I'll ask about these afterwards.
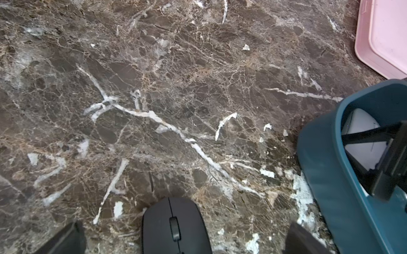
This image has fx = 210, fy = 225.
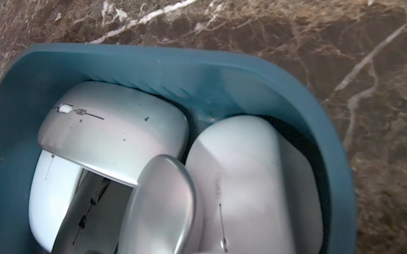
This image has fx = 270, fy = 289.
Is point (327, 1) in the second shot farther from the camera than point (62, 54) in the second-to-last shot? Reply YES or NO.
NO

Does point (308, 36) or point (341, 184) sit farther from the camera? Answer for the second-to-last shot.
point (308, 36)

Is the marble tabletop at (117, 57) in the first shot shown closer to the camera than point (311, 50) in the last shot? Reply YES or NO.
NO

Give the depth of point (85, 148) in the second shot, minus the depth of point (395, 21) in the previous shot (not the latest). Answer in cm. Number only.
-18.7

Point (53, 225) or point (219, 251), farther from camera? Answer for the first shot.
point (219, 251)

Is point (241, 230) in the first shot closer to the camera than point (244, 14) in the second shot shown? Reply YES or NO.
NO

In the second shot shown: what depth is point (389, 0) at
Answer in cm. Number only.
13.5

